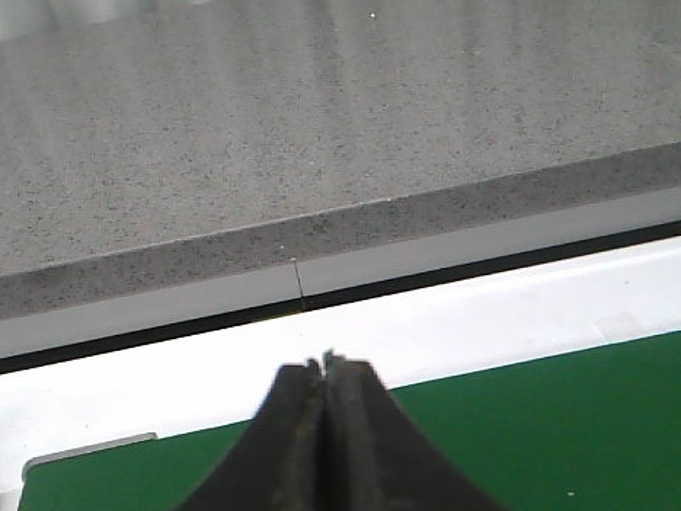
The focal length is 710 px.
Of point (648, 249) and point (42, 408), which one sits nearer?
point (42, 408)

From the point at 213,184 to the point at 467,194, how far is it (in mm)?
213

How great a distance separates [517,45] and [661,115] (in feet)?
0.679

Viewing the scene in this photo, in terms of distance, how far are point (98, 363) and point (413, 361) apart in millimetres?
258

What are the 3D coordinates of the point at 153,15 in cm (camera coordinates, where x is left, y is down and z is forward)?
(27.3, -35.1, 103.5)

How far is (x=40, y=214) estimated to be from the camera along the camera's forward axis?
59.9 centimetres

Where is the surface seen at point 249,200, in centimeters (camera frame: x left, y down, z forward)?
(7.3, -4.5, 57.2)

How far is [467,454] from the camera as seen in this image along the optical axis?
380mm

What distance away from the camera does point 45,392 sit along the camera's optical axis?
56.4 cm

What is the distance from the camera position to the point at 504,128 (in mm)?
610

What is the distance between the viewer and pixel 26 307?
21.79 inches

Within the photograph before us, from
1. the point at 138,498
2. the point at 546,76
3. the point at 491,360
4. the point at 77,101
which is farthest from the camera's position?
the point at 77,101

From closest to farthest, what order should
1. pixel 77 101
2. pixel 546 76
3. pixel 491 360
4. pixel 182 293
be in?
pixel 491 360 → pixel 182 293 → pixel 546 76 → pixel 77 101

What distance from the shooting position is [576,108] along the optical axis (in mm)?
621

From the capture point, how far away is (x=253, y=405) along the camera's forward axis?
527 mm

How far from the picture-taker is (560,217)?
1.939 feet

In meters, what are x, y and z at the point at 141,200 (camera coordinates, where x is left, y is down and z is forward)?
(0.167, -0.047, 0.596)

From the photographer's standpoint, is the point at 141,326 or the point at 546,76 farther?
the point at 546,76

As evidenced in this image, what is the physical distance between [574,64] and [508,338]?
0.995 ft

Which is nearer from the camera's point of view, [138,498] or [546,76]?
[138,498]

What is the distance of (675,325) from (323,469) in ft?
1.612

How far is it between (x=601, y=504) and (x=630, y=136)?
324mm

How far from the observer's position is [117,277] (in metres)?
0.550
